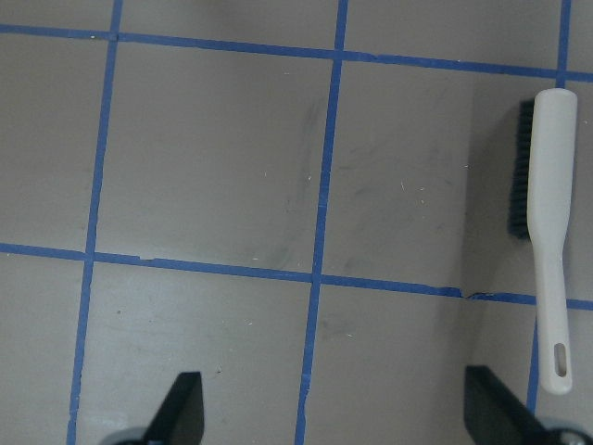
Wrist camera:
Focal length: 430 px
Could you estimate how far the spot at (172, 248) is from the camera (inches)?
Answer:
18.1 in.
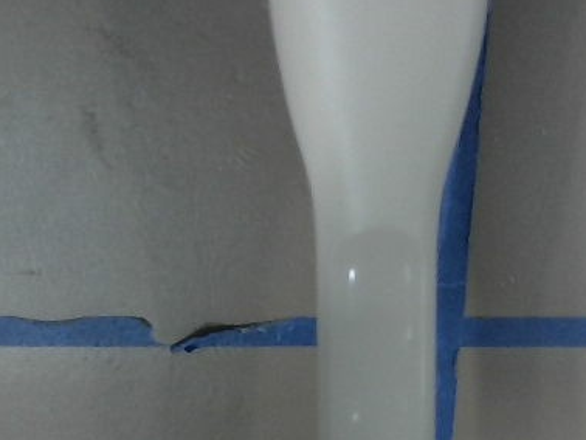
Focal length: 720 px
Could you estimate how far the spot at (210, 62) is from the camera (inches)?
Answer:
7.0 in.
